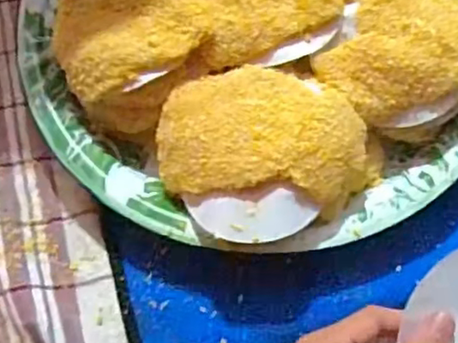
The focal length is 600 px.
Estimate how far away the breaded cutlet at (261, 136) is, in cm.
41.1
